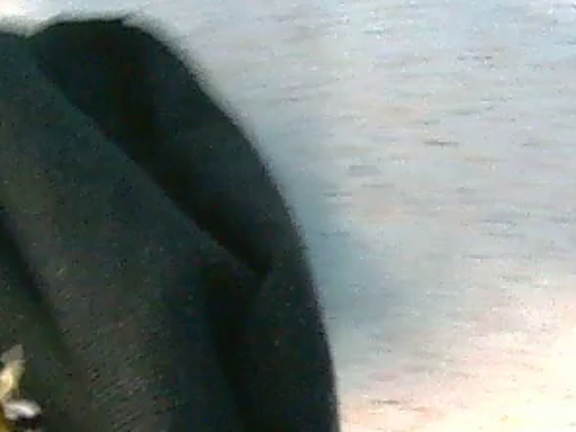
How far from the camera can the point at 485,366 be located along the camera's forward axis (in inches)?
9.33

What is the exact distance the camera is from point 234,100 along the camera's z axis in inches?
11.78

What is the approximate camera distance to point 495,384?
9.23 inches

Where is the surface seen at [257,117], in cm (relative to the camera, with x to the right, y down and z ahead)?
(-1.2, -3.6, 29.3)

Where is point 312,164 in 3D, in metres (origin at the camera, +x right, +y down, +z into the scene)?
(0.009, -0.018, 0.279)

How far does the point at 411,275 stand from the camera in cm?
25.4

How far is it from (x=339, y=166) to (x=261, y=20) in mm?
71

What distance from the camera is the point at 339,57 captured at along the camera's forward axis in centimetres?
28.9

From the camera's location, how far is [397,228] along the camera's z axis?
261mm

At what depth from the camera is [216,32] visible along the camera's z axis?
0.31 meters

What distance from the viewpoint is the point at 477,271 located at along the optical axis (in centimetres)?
24.8

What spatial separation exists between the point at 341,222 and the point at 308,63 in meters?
0.07

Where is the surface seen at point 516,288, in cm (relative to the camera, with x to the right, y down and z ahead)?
(7.2, 2.3, 24.2)

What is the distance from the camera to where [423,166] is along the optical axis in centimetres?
26.5

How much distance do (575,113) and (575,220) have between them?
0.118ft
